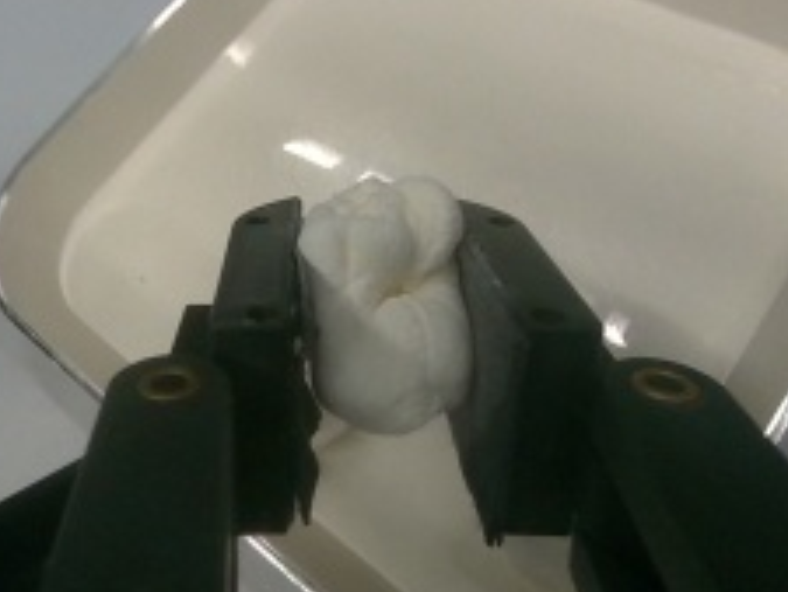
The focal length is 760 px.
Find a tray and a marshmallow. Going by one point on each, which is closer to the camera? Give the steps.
Tray: pixel (649, 82), depth ≈ 16.4 cm
Marshmallow: pixel (376, 239), depth ≈ 9.2 cm
Comparison: 9.2 < 16.4
Answer: marshmallow
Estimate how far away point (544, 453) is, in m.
0.07
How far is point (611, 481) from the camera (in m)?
0.07
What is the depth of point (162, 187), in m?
0.18
